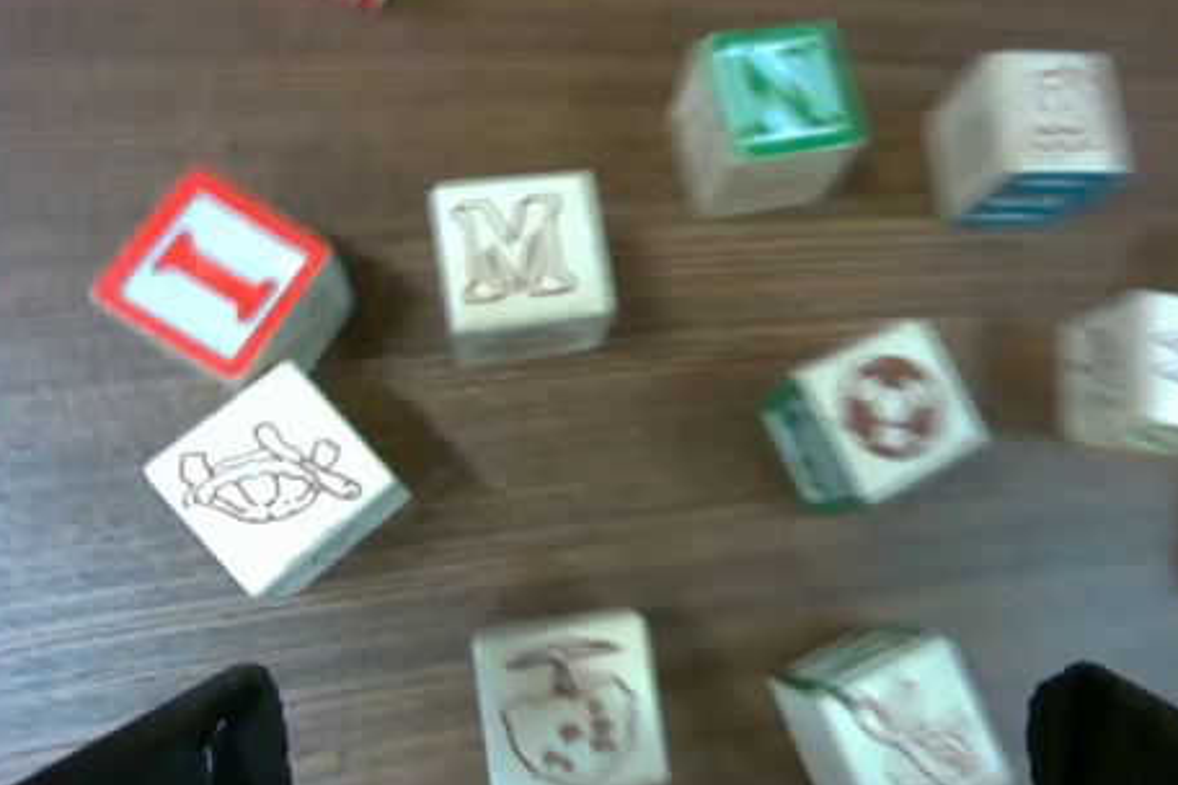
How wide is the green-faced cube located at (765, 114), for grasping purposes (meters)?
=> 0.043 m
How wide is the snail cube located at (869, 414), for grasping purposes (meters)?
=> 0.042 m
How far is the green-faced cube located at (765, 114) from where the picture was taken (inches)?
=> 7.0 in
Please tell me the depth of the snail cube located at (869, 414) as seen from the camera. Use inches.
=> 6.6 in
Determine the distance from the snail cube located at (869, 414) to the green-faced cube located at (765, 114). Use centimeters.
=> 6.7 cm
